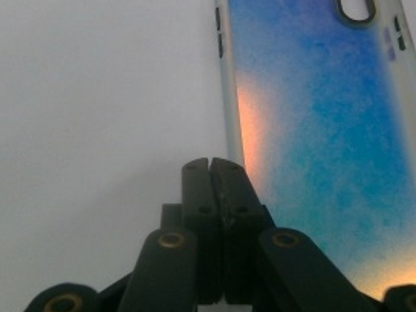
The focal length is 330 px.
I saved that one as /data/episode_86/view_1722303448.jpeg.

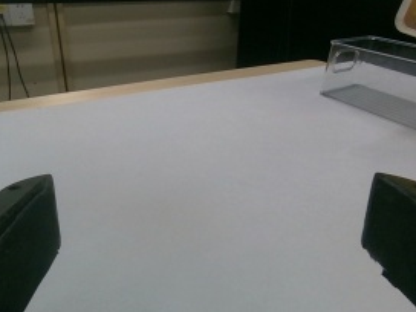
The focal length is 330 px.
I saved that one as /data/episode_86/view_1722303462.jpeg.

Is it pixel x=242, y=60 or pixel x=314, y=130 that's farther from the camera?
Pixel x=242, y=60.
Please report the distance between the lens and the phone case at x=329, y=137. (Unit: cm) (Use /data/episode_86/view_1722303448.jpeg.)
~11.9 centimeters.
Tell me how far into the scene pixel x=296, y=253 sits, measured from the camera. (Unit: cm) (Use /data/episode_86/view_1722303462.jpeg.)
~21.9 centimeters.
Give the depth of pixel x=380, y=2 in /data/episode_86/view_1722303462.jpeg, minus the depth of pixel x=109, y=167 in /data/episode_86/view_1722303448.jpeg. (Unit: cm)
102.2 centimeters.
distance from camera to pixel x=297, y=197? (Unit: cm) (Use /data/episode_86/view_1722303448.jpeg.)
~10.2 centimeters.
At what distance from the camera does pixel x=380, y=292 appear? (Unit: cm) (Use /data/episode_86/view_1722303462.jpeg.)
~19.8 centimeters.
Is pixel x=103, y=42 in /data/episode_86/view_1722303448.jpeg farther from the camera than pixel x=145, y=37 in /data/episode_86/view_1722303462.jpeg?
No.
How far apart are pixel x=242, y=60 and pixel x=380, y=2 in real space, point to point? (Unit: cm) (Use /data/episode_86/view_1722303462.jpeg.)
~56.6 centimeters.
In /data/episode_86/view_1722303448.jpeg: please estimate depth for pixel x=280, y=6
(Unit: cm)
~14.8 centimeters.
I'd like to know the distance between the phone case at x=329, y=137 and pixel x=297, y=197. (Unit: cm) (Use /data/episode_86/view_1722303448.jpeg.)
~3.0 centimeters.
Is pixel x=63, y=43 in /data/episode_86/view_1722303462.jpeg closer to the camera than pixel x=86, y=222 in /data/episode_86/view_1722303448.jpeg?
No.
